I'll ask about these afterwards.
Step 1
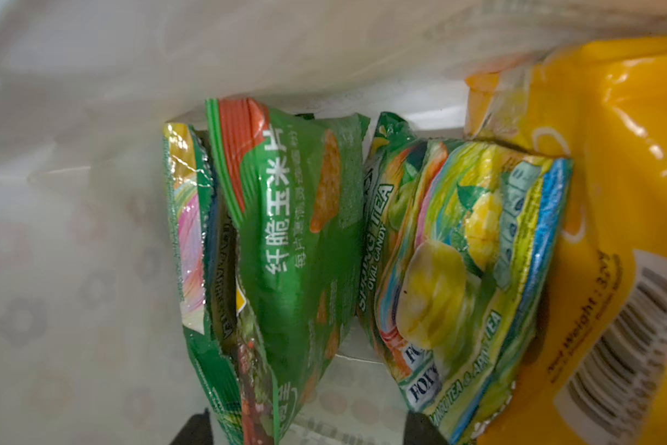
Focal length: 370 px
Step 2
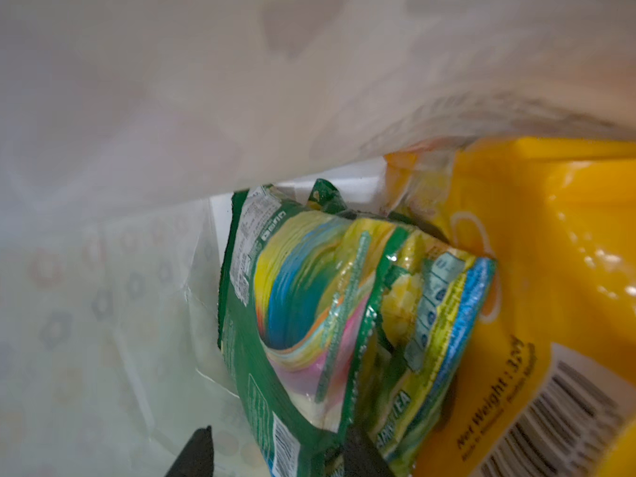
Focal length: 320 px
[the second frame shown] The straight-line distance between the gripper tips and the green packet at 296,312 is 1.7 inches.
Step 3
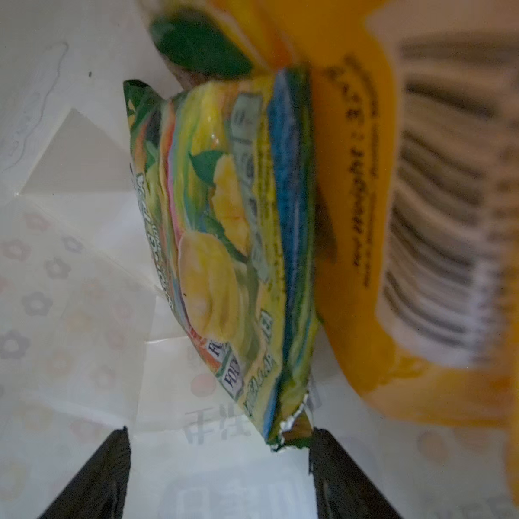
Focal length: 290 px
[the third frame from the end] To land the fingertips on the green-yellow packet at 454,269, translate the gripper 2.5 inches right, 0.1 inches up and 2.6 inches forward.
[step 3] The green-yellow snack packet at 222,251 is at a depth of 3.7 inches.
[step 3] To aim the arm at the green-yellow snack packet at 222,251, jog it 0.1 inches right and 2.1 inches up.
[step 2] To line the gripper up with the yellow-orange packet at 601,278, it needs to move 2.9 inches right.
